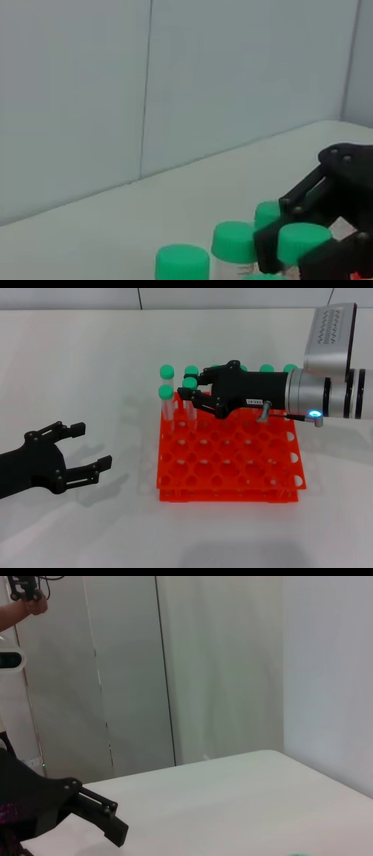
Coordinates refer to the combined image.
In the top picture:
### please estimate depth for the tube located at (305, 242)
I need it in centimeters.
30.2

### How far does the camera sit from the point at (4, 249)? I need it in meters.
0.571

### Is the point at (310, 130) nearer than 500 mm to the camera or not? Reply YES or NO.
NO

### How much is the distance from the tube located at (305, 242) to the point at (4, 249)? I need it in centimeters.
32.5

